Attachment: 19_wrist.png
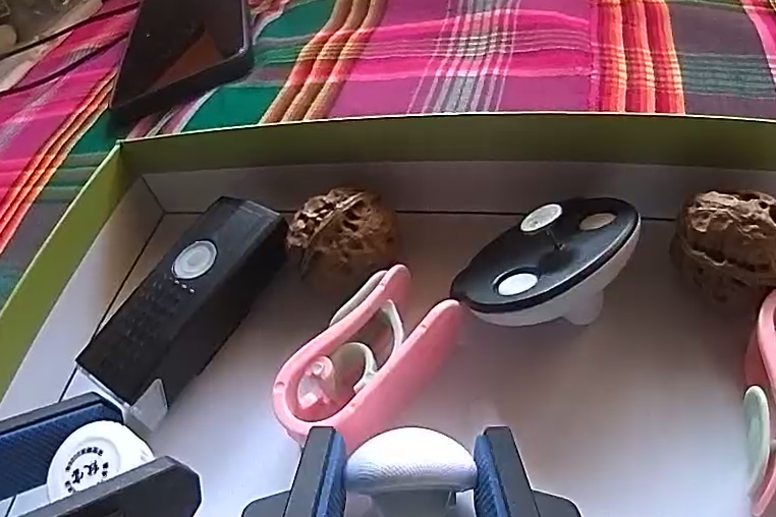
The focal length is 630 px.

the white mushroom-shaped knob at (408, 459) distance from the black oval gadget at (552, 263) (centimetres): 5.3
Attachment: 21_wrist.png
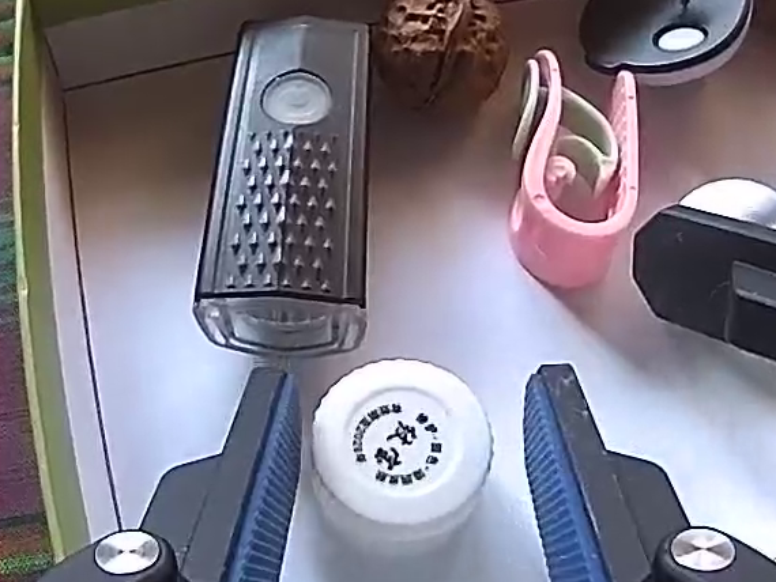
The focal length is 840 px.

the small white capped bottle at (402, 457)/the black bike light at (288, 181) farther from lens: black bike light
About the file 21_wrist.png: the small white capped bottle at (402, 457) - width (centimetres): 2.6
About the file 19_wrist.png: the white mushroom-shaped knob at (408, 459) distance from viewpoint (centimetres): 11.2
